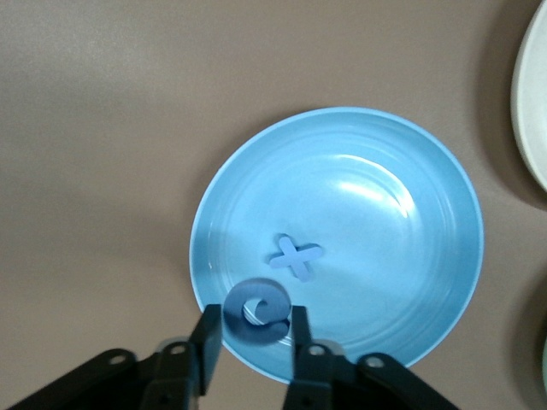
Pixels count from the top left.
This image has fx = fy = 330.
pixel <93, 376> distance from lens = 104 mm.
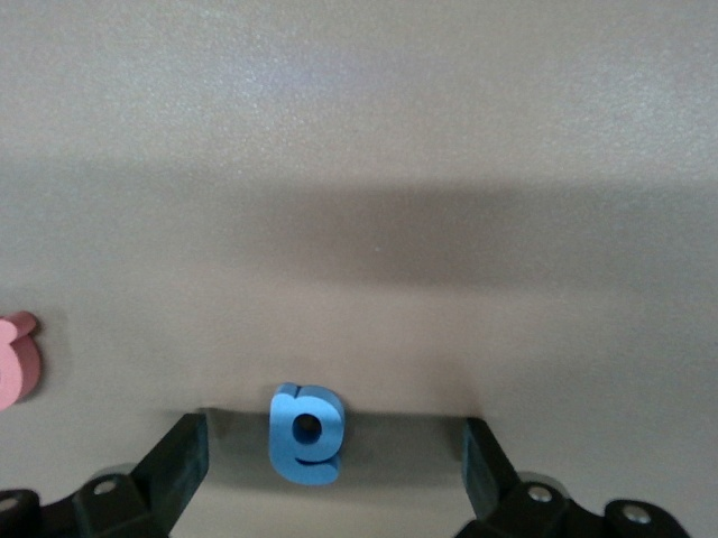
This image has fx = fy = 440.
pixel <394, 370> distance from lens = 140 mm.
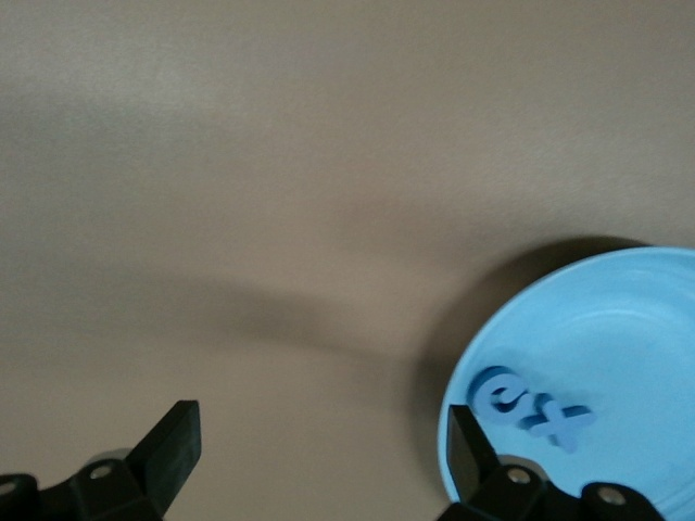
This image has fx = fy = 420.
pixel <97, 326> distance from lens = 232 mm.
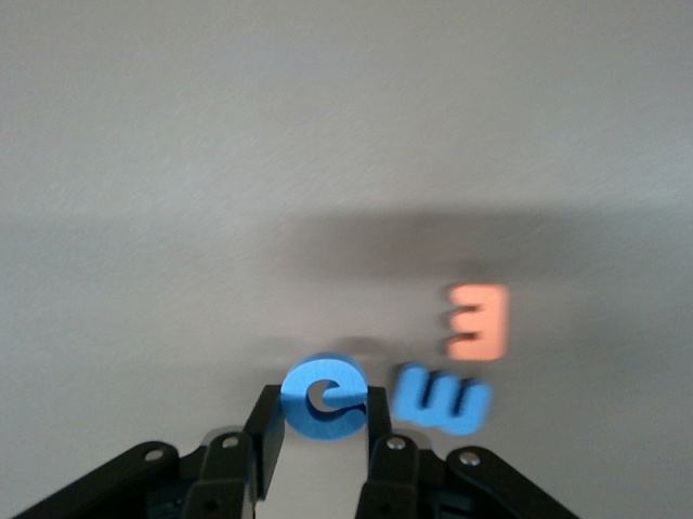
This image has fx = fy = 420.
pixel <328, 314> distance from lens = 185 mm.
